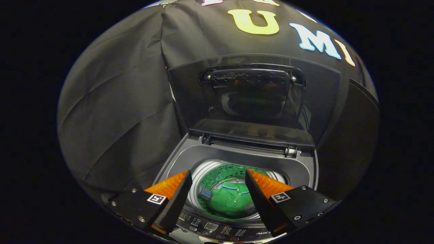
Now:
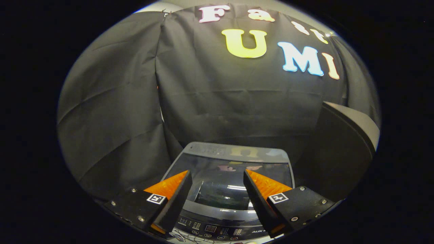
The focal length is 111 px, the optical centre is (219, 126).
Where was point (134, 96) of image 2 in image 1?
[141, 78]
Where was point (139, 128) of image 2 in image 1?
[149, 109]
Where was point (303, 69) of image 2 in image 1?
[320, 50]
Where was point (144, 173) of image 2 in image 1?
[156, 156]
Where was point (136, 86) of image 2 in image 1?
[142, 69]
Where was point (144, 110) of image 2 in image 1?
[153, 91]
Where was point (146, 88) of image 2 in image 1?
[154, 70]
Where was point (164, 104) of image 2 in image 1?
[174, 83]
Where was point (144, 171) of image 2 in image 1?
[156, 153]
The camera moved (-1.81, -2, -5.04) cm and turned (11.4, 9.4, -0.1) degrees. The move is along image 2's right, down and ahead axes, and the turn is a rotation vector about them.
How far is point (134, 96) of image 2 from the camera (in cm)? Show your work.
Match in image 1: (141, 78)
Lens distortion: too large to triangulate
Depth ≈ 45.5 cm
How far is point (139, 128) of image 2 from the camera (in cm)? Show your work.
Match in image 1: (149, 109)
Lens distortion: too large to triangulate
Depth ≈ 52.0 cm
